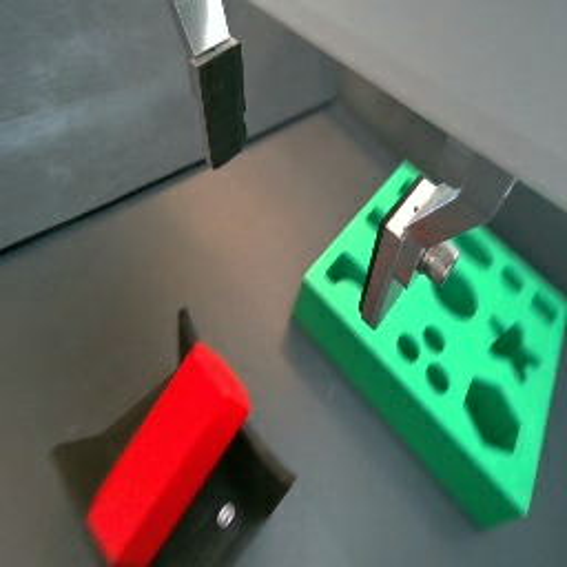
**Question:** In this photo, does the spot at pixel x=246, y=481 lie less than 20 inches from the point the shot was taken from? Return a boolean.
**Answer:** True

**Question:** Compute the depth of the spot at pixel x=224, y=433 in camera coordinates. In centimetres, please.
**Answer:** 21.4 centimetres

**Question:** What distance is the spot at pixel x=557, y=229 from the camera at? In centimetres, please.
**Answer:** 43.6 centimetres

